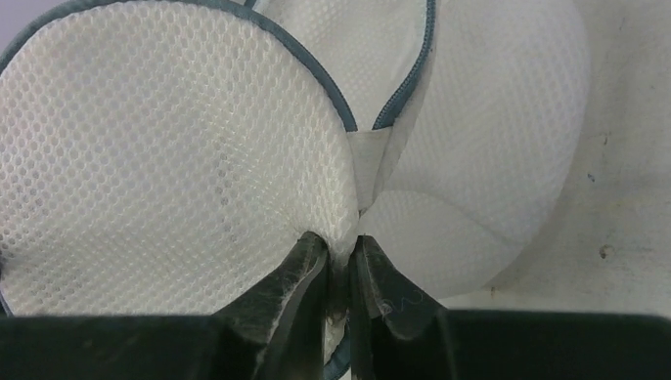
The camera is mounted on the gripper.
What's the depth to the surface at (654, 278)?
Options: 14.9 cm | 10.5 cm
14.9 cm
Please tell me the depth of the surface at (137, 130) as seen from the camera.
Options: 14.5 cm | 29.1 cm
14.5 cm
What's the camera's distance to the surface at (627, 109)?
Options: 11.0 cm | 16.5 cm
16.5 cm
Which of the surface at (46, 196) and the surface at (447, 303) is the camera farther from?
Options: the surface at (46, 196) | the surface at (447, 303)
the surface at (447, 303)
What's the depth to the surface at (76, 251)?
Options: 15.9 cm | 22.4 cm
15.9 cm
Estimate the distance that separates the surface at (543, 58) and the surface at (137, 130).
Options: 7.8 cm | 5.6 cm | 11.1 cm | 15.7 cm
15.7 cm
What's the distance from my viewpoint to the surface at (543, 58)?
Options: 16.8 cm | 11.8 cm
16.8 cm
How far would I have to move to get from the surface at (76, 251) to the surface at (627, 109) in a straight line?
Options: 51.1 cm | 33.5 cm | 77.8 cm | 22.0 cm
22.0 cm
